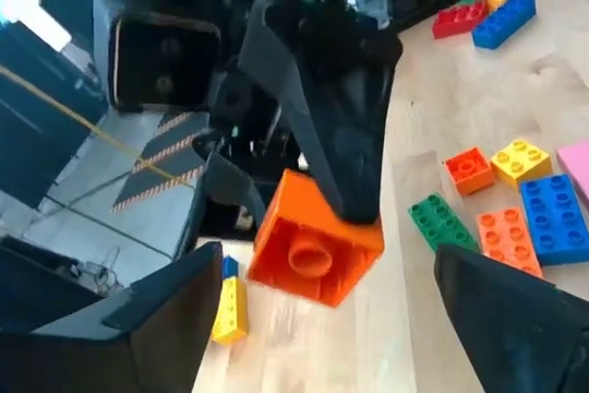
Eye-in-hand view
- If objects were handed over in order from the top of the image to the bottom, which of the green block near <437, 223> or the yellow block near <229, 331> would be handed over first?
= the green block
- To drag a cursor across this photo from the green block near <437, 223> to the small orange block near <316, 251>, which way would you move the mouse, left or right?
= left
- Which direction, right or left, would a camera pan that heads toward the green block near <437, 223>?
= right
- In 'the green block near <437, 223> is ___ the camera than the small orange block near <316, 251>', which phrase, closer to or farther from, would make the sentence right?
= farther from
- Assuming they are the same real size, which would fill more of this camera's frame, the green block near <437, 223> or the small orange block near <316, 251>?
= the small orange block
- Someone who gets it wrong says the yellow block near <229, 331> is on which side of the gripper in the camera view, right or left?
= right
